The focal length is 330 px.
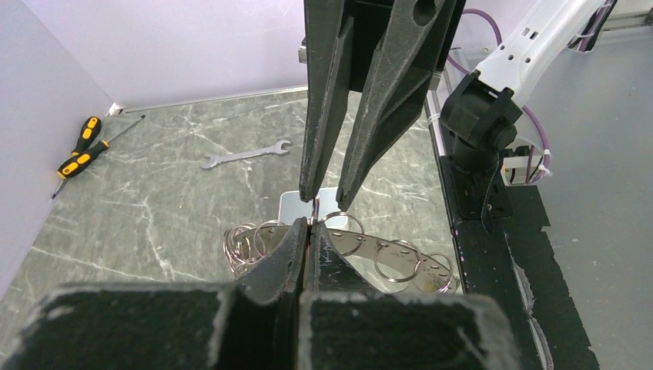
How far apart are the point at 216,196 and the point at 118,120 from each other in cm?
36.5

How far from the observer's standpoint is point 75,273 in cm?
53.2

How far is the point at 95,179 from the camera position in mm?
647

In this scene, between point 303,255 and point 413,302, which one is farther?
point 303,255

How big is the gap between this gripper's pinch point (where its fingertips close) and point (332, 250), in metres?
0.04

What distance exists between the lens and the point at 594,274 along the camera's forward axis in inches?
15.73

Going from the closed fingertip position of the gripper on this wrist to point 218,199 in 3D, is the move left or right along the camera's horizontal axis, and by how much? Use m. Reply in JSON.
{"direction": "left", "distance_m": 0.177}

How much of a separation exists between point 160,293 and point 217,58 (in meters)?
0.75

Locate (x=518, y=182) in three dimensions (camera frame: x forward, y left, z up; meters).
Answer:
(0.487, -0.284, 0.007)

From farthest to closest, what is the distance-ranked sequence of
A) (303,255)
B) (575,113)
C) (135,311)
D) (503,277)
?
1. (575,113)
2. (503,277)
3. (303,255)
4. (135,311)

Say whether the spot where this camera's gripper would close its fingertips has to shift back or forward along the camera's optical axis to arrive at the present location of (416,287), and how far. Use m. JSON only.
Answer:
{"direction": "forward", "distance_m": 0.276}

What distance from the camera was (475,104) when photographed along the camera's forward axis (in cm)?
39.9

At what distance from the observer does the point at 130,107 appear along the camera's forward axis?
80.4 centimetres

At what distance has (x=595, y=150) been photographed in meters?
0.49

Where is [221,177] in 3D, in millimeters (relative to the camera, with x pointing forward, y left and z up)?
(593, 186, 17)

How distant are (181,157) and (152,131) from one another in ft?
0.40

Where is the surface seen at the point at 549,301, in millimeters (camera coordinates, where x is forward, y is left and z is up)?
(389, -265, -136)

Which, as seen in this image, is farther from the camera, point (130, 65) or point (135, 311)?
point (130, 65)

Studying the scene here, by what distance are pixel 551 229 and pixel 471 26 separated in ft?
1.43

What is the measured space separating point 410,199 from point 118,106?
2.380 feet

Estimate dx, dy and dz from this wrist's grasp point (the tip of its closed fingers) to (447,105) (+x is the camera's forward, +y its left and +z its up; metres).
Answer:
(0.275, -0.161, 0.122)

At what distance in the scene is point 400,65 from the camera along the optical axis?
0.12 m

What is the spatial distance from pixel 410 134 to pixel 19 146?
0.69 meters

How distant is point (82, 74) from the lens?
2.352 feet

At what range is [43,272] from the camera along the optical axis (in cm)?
54.3

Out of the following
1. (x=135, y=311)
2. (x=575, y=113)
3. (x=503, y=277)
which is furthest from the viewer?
(x=575, y=113)

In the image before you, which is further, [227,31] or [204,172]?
[227,31]
